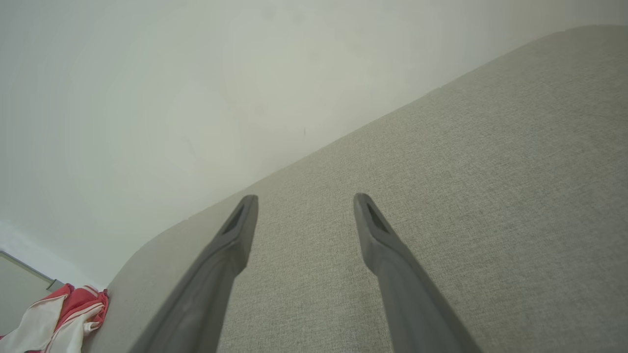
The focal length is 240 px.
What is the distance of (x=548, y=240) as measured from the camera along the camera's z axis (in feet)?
0.497

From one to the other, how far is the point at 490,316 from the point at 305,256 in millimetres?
160

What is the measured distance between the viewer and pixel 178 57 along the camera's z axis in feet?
1.727

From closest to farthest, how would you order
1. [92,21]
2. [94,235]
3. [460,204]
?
[460,204]
[92,21]
[94,235]

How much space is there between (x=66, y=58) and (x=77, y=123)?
0.541 feet

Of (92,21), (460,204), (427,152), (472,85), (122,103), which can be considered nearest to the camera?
(460,204)

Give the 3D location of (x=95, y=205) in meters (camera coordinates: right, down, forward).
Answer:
(-0.711, 0.032, 0.760)

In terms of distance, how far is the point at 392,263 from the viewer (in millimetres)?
76

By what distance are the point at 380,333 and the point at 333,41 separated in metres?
0.535

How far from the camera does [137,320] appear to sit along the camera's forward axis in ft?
1.050

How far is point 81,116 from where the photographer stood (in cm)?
60.3

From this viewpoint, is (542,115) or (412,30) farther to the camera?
(412,30)

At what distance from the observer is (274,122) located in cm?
60.3

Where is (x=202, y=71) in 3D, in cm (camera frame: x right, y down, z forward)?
(-25.6, -28.0, 54.2)

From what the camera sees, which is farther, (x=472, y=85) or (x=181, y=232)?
(x=181, y=232)

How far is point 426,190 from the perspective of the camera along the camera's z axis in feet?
0.760

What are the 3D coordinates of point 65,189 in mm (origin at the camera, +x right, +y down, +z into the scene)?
(-786, -20, 727)

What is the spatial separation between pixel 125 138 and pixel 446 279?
0.789m

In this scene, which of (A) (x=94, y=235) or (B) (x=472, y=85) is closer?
(B) (x=472, y=85)

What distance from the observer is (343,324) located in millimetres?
183

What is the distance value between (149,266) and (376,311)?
0.441 m

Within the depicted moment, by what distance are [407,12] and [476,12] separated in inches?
5.31

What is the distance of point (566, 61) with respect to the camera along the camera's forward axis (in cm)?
27.1
